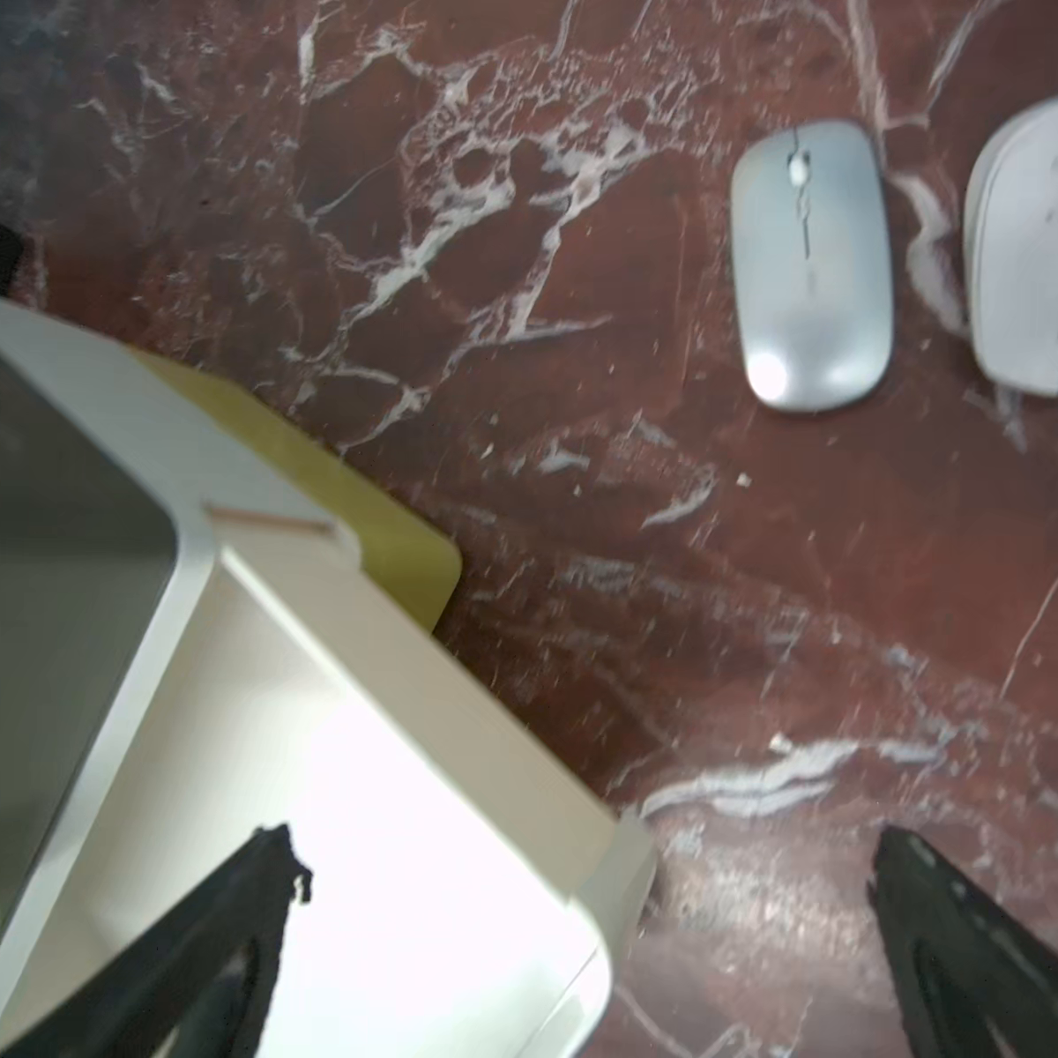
Give me the range from the camera to the silver mouse at pixel [808, 214]. Report lengths in cm. A rough figure will do. Write numbers in words.
twenty-three centimetres

What's the end-to-end length of the silver mouse at pixel [808, 214]? Report lengths in cm. A rough figure will do. Write numbers in words.
eleven centimetres

